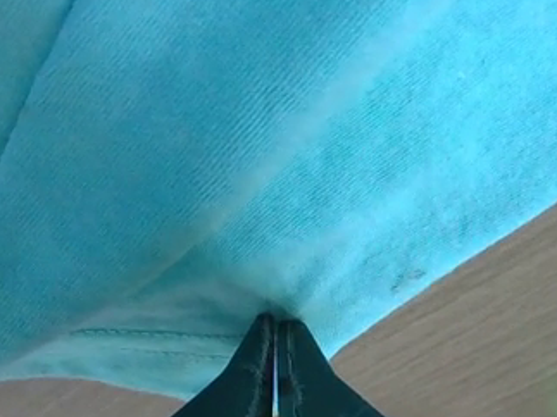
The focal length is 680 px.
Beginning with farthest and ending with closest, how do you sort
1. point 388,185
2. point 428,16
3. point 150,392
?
point 150,392 → point 388,185 → point 428,16

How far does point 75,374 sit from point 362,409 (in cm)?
7.6

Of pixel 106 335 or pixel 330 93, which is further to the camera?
pixel 106 335

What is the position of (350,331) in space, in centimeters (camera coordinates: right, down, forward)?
(1.6, 2.7, 14.5)

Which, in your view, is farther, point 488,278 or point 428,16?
point 488,278

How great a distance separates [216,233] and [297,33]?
0.04m

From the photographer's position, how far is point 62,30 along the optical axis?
0.09 m

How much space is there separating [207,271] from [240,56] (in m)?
0.04

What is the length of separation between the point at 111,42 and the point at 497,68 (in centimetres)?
5.5

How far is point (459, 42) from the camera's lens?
0.10 meters

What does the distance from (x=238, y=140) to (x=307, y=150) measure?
0.01 m

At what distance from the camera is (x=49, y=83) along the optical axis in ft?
0.30

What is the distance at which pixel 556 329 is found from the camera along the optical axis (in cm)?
17.5

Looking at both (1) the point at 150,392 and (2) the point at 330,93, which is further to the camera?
(1) the point at 150,392

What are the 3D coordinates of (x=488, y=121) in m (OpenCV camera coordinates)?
(0.033, -0.014, 0.106)

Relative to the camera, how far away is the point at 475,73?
0.10 meters

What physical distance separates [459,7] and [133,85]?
45 mm

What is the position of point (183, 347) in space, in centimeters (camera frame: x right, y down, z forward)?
(-2.0, 3.0, 14.3)

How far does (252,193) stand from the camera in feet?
0.36

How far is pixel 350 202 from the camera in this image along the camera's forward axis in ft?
0.37

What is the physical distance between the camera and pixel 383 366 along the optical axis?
0.17 m

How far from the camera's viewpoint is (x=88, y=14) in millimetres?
85

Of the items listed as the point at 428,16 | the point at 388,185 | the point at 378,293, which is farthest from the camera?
the point at 378,293
